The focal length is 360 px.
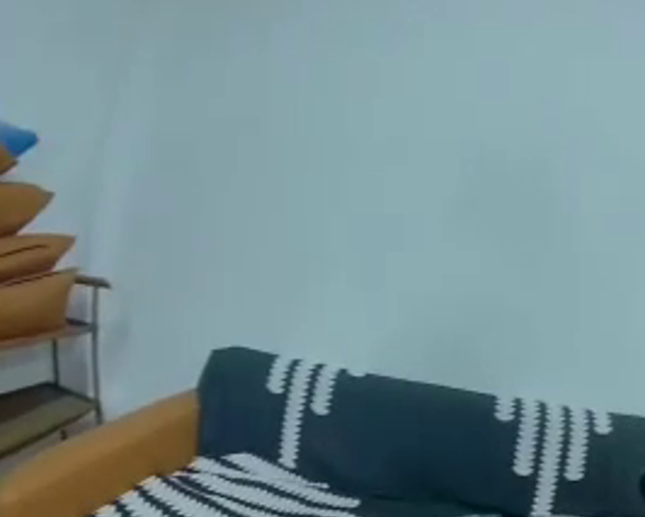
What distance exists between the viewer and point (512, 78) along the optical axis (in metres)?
0.904

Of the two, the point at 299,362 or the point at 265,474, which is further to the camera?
the point at 299,362

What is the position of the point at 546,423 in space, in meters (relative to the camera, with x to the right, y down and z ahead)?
(0.527, 0.412, 0.727)

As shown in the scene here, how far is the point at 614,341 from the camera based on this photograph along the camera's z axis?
2.404 feet

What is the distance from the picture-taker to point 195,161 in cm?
123.5

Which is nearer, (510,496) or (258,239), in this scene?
(510,496)

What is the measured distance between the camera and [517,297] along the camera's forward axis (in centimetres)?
84.7

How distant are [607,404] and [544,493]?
31.6 centimetres

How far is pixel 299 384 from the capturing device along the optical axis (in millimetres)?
978

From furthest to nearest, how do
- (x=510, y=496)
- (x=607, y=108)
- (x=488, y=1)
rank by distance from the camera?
(x=488, y=1) → (x=607, y=108) → (x=510, y=496)

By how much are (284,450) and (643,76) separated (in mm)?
1462

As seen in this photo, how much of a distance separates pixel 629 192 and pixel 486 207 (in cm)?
40.9

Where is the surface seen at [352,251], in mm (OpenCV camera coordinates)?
(78, -20, 1022)

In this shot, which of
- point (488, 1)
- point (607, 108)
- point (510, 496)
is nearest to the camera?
point (510, 496)

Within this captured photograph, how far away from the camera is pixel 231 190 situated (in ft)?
3.856

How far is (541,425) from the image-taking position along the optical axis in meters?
0.728

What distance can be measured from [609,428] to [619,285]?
403 millimetres

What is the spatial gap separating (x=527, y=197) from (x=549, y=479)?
2.463 feet

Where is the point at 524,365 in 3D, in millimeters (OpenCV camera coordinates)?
(506, 274, 822)

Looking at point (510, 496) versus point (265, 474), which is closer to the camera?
point (510, 496)

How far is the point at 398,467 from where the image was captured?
0.817m

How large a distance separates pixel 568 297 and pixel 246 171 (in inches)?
38.51

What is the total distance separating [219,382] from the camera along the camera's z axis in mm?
1048
